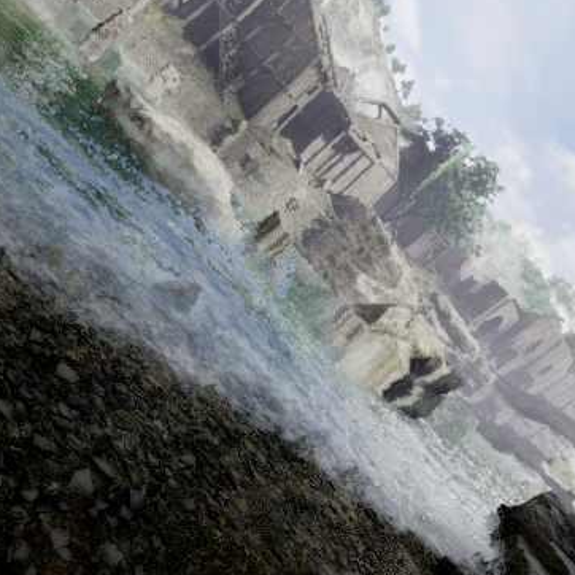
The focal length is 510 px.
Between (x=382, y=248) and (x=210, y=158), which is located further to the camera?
(x=382, y=248)

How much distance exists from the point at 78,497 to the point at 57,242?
505cm

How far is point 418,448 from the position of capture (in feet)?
64.8

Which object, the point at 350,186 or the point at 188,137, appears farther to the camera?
the point at 350,186

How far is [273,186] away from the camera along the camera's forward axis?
31.5 metres

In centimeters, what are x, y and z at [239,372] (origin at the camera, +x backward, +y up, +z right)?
(-988, -155, -92)

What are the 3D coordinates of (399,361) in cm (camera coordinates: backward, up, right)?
(-2097, -281, 443)

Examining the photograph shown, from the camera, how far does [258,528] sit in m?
5.63

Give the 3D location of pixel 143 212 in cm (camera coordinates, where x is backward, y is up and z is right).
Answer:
(-1369, 211, -395)

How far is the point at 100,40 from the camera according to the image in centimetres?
1904

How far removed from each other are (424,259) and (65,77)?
193 ft

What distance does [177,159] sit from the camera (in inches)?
607

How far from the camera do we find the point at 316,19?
3261cm

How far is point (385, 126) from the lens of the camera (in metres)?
42.9

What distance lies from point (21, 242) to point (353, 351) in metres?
14.8

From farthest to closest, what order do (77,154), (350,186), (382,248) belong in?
(350,186), (382,248), (77,154)

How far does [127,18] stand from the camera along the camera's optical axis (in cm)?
1925

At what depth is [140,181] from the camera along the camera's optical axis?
14.6 m

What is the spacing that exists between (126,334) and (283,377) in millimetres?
6181

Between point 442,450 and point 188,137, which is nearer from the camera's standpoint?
point 188,137

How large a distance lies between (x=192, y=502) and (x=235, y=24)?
33096 millimetres

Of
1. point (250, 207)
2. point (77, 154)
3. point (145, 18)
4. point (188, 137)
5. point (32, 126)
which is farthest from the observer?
point (145, 18)

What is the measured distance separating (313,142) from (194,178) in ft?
89.7
